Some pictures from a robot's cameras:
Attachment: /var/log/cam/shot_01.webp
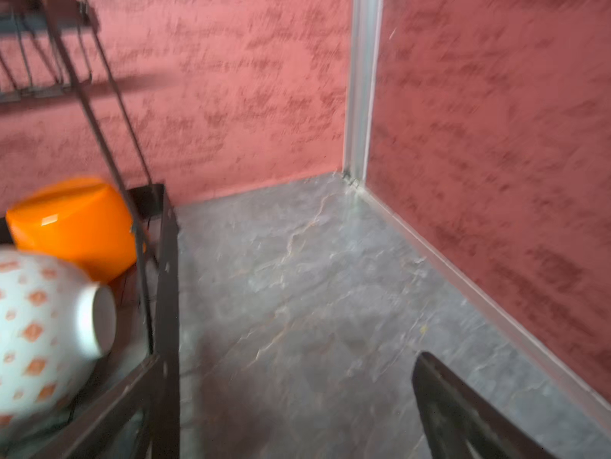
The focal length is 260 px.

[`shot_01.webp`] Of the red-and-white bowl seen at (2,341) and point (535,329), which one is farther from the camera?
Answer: point (535,329)
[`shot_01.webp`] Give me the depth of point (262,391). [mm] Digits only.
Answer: 204
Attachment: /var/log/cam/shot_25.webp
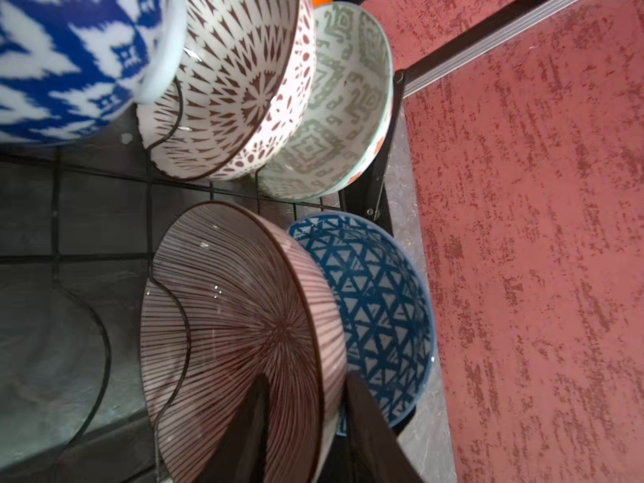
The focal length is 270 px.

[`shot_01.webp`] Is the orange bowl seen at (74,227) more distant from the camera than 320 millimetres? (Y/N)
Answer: N
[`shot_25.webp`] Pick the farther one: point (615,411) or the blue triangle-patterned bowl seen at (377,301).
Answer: point (615,411)
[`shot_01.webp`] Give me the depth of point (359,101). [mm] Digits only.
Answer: 450
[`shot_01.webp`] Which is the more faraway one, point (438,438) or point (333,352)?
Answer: point (333,352)
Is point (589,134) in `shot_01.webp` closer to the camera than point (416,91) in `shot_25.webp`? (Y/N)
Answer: Y
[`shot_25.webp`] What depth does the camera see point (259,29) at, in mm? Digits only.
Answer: 154
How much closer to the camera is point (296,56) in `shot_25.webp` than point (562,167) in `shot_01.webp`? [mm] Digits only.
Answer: 130
